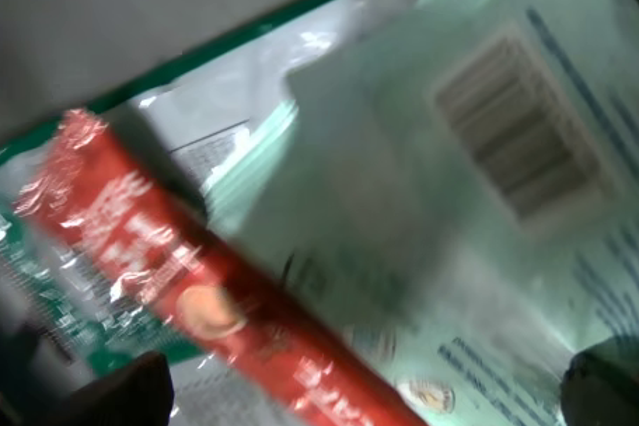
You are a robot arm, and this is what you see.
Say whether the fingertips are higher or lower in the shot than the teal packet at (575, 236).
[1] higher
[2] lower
[2]
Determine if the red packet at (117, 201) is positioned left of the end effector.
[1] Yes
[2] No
[1]
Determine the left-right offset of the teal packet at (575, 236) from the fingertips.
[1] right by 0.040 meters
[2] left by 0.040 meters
[1]
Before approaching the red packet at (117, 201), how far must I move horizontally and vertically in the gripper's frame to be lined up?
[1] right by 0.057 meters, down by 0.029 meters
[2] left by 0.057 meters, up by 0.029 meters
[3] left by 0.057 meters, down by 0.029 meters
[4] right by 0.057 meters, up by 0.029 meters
[2]
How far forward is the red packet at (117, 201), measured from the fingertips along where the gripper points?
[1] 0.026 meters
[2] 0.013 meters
[1]
